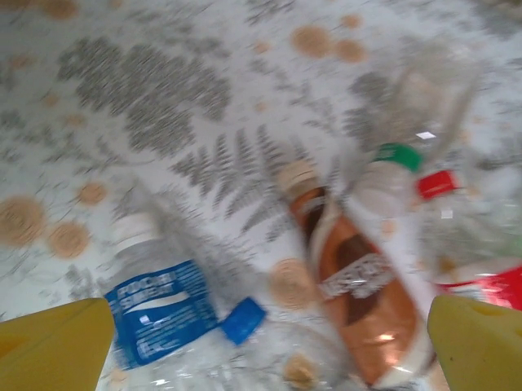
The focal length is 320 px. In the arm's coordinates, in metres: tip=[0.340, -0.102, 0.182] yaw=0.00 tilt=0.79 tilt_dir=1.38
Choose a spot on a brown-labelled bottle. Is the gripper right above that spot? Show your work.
Brown-labelled bottle: pixel (359, 300)
Going straight down, the gripper lands at: (236, 306)
Gap right in the picture ≈ 0.077 m
Gap up in the picture ≈ 0.002 m
Picture right, in the arm's axes = (cos(yaw), sin(yaw)) = (cos(0.00), sin(0.00)) = (1.000, 0.000)
Picture up, in the arm's axes = (-sin(yaw), cos(yaw)) = (0.000, 1.000)
Move = gap right × picture right + gap up × picture up = 0.077 × (1.000, 0.000) + 0.002 × (0.000, 1.000) = (0.077, 0.002) m
Goal = tip + move = (0.340, -0.102) + (0.077, 0.002) = (0.417, -0.100) m
Length of the move = √(0.077² + 0.002²) = 0.077 m
Lined up (within 0.02 m)? 0.077 ≥ 0.02, so no
